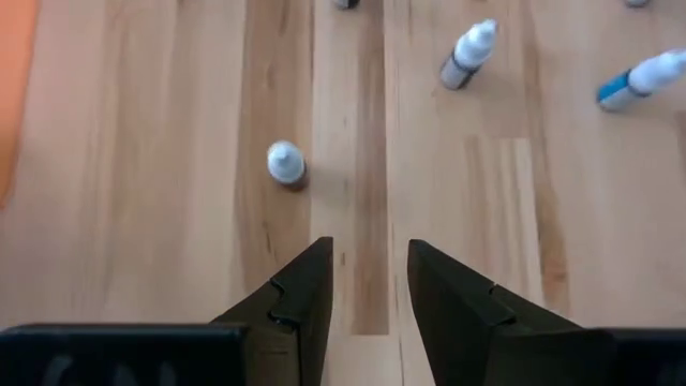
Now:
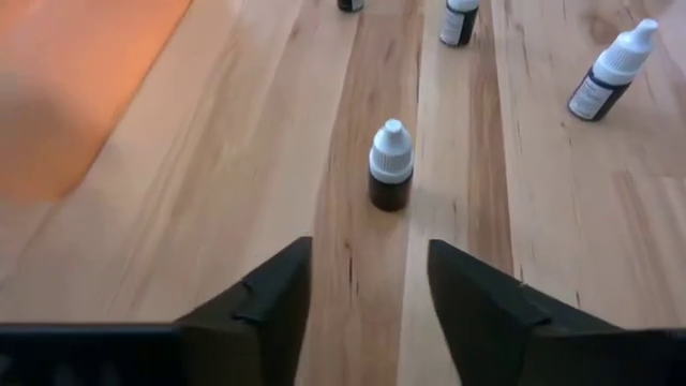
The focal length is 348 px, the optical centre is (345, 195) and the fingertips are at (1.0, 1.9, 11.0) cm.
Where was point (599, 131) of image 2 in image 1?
[460, 99]
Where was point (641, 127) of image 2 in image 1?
[492, 92]
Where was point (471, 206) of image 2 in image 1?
[358, 180]
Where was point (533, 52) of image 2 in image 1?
[417, 12]
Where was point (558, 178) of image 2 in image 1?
[425, 147]
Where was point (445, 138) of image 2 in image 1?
[337, 117]
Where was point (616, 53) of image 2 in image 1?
[468, 46]
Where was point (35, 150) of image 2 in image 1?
out of view
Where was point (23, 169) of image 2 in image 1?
out of view
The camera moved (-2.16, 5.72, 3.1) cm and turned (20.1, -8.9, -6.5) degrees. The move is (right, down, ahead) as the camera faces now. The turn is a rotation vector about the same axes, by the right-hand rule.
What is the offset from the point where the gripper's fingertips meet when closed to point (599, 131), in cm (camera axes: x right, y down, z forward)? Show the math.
In image 1: (460, 99)
Lens distortion: small
Corrected for the turn = (460, 99) rotated by (-20.1, 8.9, 6.5) degrees = (524, 239)
Shift in y = 239 - 131 = 108 px
Pixels from centre = 239 - 195 = 44 px
Depth = (focal length × move down - pixels from centre × move ahead) / shift = (348 × 5.72 - 44 × 3.1) / 108 = (1990.56 - 136.4) / 108 = 1854.16 / 108 = 17.2 cm
Right of the camera ≈ 12.8 cm
Down from the camera ≈ -3.2 cm
From the fingertips = (right, down, depth) - fingertips = (12.8, -3.2, 17.2) - (1.0, 1.9, 11.0) = (11.8, -5.1, 6.2) cm
Between the fingers? no
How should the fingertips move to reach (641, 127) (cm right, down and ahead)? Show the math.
In image 1: (492, 92)
Lens distortion: small
Corrected for the turn = (492, 92) rotated by (-20.1, 8.9, 6.5) degrees = (559, 235)
Shift in y = 235 - 127 = 108 px
Pixels from centre = 235 - 195 = 40 px
Depth = (focal length × move down - pixels from centre × move ahead) / shift = (348 × 5.72 - 40 × 3.1) / 108 = (1990.56 - 124) / 108 = 1866.56 / 108 = 17.3 cm
Right of the camera ≈ 14.9 cm
Down from the camera ≈ -3.5 cm
From the fingertips = (right, down, depth) - fingertips = (14.9, -3.5, 17.3) - (1.0, 1.9, 11.0) = (13.9, -5.4, 6.3) cm
Between the fingers? no
